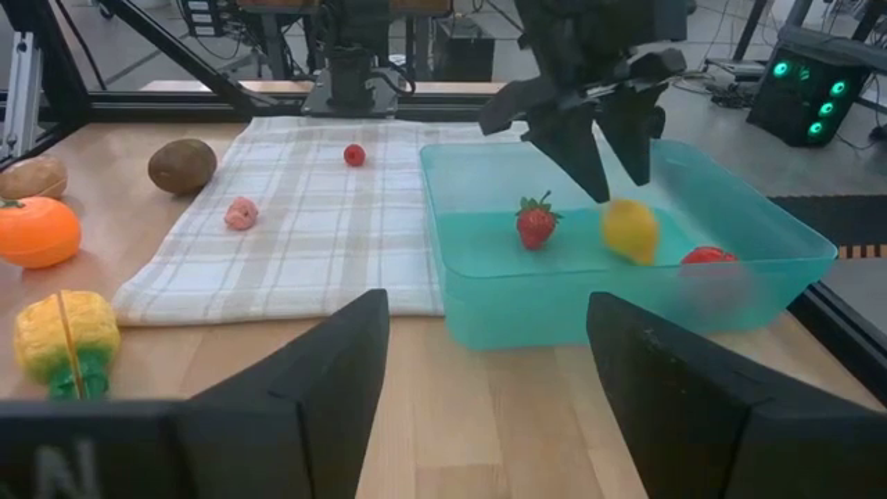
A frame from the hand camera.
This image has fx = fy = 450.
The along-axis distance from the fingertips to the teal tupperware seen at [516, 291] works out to 13.8 cm.
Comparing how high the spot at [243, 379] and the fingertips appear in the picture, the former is lower.
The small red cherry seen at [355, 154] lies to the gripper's left.
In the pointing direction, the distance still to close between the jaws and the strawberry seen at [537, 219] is 26.5 cm.
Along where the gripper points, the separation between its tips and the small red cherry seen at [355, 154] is 40.5 cm.
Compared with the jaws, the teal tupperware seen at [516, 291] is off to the right.
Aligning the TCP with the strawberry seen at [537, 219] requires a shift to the right.
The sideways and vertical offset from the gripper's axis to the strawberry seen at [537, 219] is 6.9 cm right and 5.5 cm down.
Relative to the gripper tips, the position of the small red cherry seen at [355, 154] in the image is higher.
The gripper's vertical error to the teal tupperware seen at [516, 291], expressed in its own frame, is 6.0 cm down.
